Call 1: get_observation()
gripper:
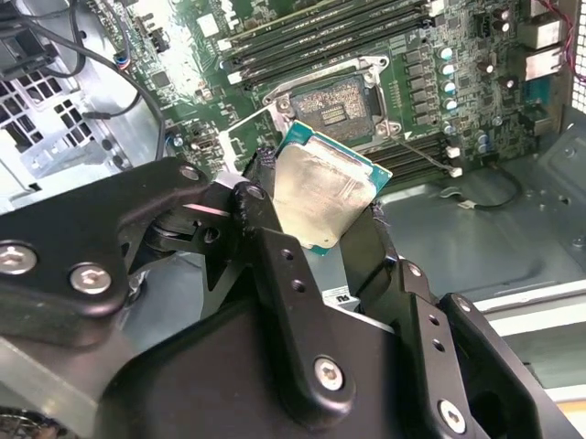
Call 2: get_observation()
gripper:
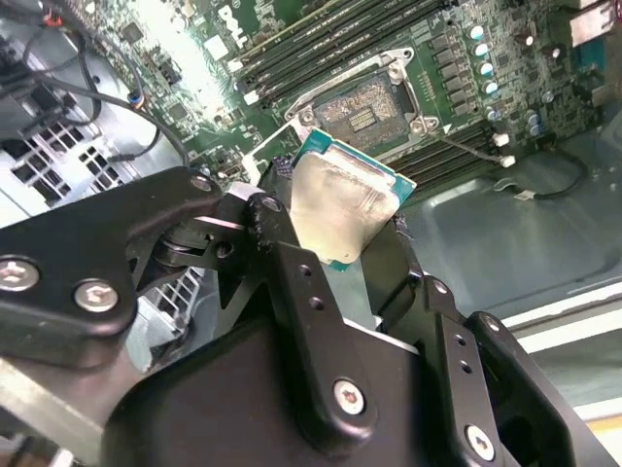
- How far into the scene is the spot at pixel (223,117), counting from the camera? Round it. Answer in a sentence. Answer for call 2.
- The depth of the spot at pixel (223,117) is 30 centimetres.
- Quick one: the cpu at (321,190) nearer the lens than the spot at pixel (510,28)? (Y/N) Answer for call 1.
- Y
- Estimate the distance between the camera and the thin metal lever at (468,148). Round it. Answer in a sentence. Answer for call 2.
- Looking through the camera, the thin metal lever at (468,148) is about 30 centimetres away.
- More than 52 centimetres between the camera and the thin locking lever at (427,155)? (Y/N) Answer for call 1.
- N
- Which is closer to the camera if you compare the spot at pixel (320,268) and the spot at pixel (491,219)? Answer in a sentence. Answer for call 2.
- When the spot at pixel (320,268) and the spot at pixel (491,219) are compared by distance to the camera, the closer is the spot at pixel (320,268).
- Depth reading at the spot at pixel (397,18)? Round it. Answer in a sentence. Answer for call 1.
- From where the picture was taken, the spot at pixel (397,18) is about 26 centimetres away.
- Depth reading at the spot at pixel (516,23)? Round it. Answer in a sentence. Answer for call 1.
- The spot at pixel (516,23) appears at a camera distance of 26 centimetres.
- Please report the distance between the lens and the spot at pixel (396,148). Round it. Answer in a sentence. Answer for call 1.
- In camera coordinates, the spot at pixel (396,148) has a depth of 32 centimetres.
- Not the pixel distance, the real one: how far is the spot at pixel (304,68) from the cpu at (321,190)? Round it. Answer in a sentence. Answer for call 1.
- Taking depth into account, the spot at pixel (304,68) and the cpu at (321,190) are 17 centimetres apart.
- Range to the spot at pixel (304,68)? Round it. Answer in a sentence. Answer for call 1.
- From the lens, the spot at pixel (304,68) is about 28 centimetres away.
